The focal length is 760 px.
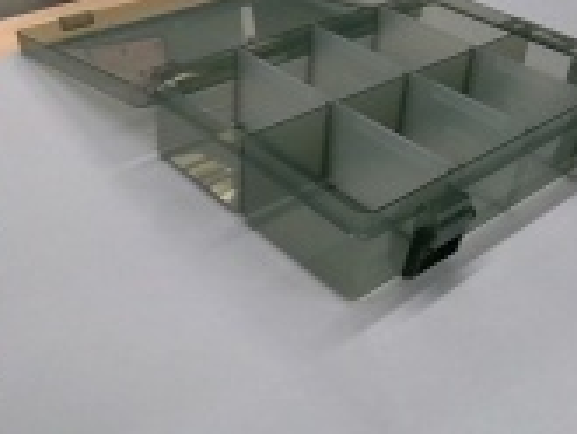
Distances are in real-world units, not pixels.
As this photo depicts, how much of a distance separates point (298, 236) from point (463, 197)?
62mm

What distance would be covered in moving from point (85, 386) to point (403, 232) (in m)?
0.118

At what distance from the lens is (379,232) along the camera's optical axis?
259mm

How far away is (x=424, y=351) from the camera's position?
0.853 ft

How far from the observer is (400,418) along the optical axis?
0.237 m

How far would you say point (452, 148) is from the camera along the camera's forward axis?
0.336m

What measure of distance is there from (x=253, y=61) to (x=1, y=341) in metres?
0.165

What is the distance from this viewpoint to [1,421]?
22.3 centimetres

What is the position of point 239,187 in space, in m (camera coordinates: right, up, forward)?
(-0.020, 0.012, 0.301)

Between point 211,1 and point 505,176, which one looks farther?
point 211,1

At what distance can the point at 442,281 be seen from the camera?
28.9 centimetres

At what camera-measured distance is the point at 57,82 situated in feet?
1.305

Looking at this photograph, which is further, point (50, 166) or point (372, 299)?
point (50, 166)

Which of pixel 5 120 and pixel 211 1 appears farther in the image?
pixel 211 1

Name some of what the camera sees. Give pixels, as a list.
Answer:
- box (379, 120)

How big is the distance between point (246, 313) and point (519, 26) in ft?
0.755

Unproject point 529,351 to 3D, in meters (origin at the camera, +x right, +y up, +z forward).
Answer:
(0.081, -0.045, 0.264)

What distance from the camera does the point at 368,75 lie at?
357 mm
